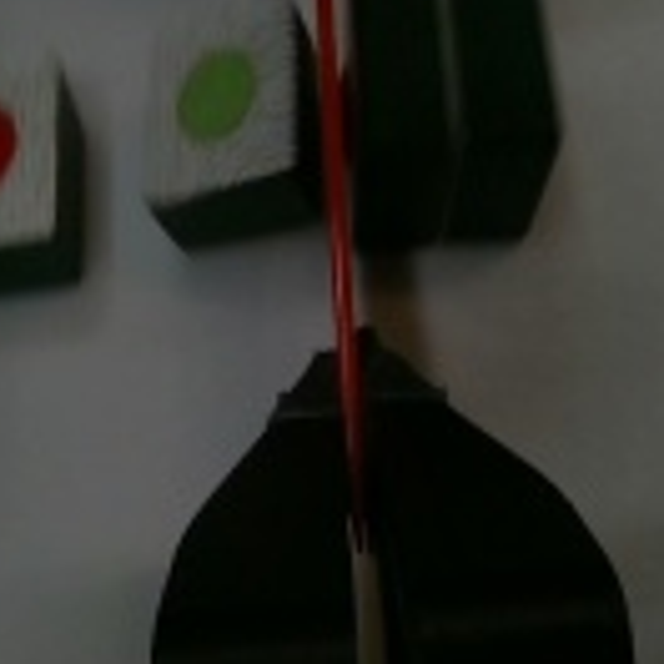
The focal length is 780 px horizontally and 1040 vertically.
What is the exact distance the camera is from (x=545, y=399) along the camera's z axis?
15.9 centimetres

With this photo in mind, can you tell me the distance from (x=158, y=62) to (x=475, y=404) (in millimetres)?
83

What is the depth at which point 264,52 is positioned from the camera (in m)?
0.15

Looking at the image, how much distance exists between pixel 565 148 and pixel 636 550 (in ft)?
0.22

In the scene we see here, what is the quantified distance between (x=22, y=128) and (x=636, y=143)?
13.5 cm

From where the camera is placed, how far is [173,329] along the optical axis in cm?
16.1

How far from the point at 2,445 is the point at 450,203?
0.10 m

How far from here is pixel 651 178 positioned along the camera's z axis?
17.4 centimetres

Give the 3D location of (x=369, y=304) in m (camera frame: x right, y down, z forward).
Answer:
(0.008, -0.005, 0.165)

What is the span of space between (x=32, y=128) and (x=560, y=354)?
11.4 cm

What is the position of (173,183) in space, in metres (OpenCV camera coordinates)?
(-0.031, -0.022, 0.150)

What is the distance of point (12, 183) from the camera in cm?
15.3

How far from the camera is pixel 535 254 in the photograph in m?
0.17

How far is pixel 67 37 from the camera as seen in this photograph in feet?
0.60

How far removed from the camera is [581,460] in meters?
0.15

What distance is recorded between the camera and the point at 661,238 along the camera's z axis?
0.17 m

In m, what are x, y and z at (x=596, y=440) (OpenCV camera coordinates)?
(0.053, 0.016, 0.156)

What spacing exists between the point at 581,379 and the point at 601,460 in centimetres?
1.3
